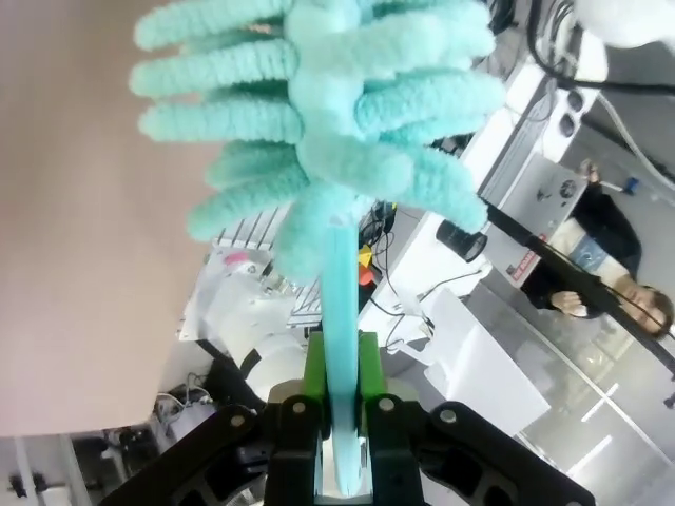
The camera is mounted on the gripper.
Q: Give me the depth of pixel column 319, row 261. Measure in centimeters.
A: Approximately 9.4 centimeters.
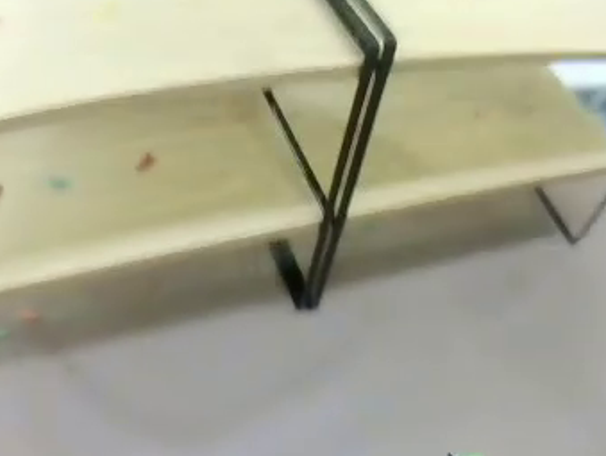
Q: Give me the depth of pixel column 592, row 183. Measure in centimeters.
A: Approximately 93.8 centimeters.
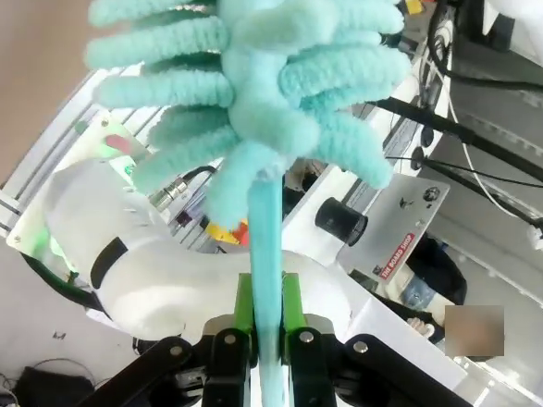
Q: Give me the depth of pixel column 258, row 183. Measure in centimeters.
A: Approximately 9.4 centimeters.
